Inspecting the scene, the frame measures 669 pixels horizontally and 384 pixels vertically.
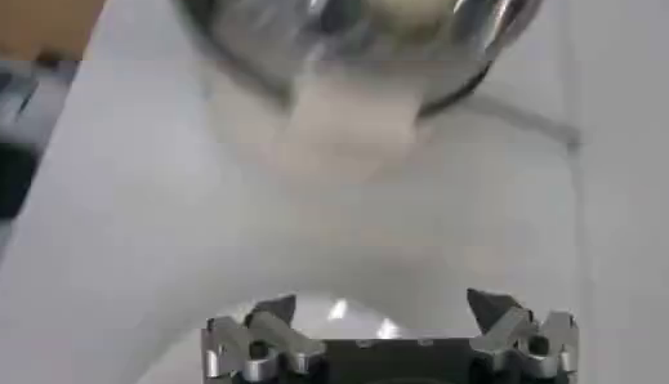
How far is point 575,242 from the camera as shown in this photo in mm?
485

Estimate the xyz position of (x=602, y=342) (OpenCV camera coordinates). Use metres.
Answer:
(0.302, 0.169, 0.445)

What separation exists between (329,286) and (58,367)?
9.41 inches

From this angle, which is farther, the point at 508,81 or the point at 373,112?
the point at 508,81

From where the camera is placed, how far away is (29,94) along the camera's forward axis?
95.1 centimetres

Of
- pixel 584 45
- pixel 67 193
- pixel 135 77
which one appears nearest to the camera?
pixel 67 193

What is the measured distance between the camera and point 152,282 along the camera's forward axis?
397 mm

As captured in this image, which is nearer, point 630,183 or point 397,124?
point 397,124

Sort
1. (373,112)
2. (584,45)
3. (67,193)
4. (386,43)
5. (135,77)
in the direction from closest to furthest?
(373,112) < (386,43) < (67,193) < (135,77) < (584,45)

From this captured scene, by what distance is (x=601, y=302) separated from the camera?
46.2 centimetres

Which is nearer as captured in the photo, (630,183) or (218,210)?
(218,210)

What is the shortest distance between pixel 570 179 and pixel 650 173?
0.14 meters

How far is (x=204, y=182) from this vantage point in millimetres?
439

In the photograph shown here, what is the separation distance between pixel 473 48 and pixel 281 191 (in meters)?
0.24

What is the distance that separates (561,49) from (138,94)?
1.860ft

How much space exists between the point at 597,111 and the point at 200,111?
1.721 ft

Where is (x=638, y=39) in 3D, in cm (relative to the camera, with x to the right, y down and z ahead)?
(48.5, -24.4, 63.5)

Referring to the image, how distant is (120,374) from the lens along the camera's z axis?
366 mm

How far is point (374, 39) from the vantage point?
0.35m

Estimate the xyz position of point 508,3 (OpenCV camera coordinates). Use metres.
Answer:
(0.123, -0.133, 0.290)

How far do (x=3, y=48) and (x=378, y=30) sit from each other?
125.2 cm

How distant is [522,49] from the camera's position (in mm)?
583

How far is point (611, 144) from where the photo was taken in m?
0.55
